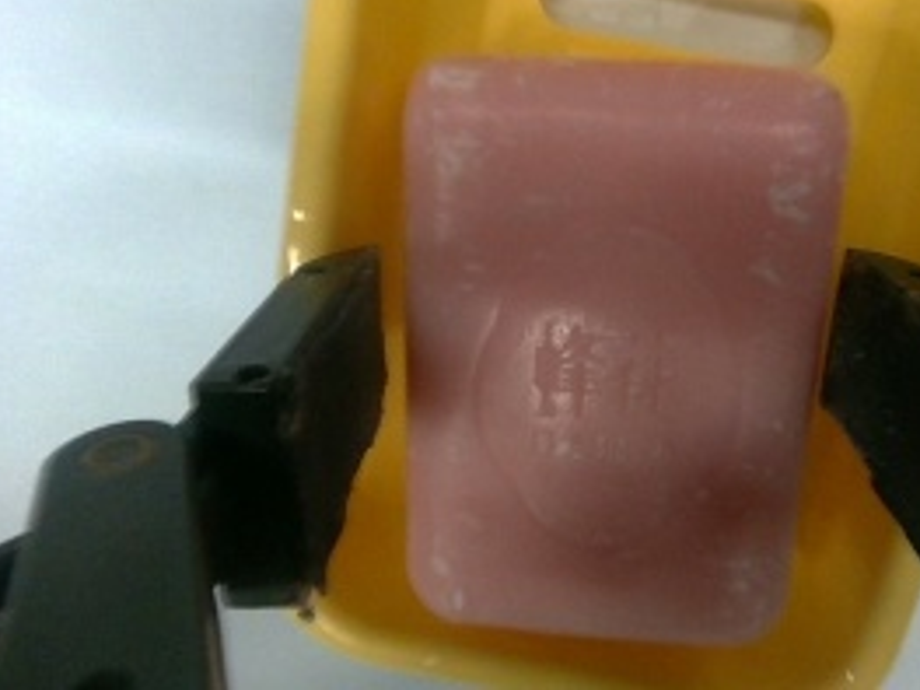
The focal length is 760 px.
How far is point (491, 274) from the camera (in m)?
0.08
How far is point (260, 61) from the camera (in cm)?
12.6
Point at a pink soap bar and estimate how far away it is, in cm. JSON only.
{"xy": [627, 183], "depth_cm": 7.4}
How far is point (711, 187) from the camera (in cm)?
7.3
